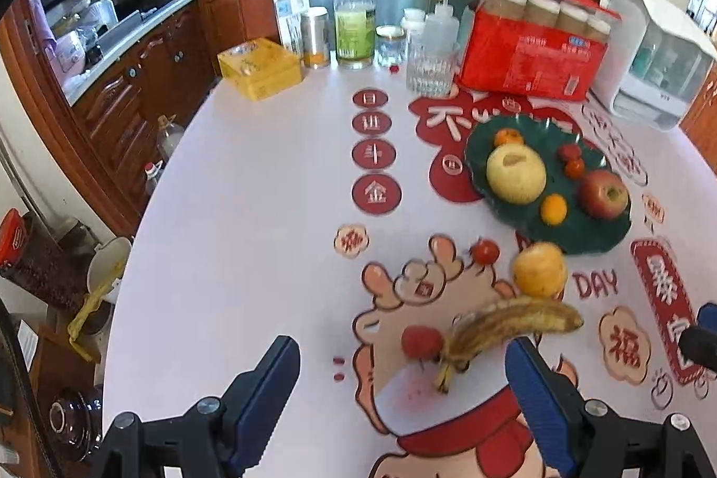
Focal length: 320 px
Suppose the camera were aimed squarely at the cherry tomato seen at (486, 251). Which way, left or right, should it pan to center the red apple?
(1) left
(2) right
2
If a scanner moves across this frame left to right, which of the red strawberry-like fruit seen at (420, 341) or the kumquat gets scanned earlier?
(1) the kumquat
(2) the red strawberry-like fruit
2
Suppose you stand behind the camera facing the same way. Which shoulder, right or left, is the red apple closer to?
(1) left
(2) right
2
Which one, the red strawberry-like fruit seen at (420, 341) or the kumquat, is not the leftmost of the two?
(1) the kumquat
(2) the red strawberry-like fruit
1
If each object's y is its pixel distance from the top edge of the image, which is farther from zero, the red strawberry-like fruit seen at (420, 341) or the yellow pear?
(1) the red strawberry-like fruit
(2) the yellow pear
1
If the robot shifts sideways to the camera's left, does it go away from or toward the spotted banana?
(1) away from
(2) toward
1
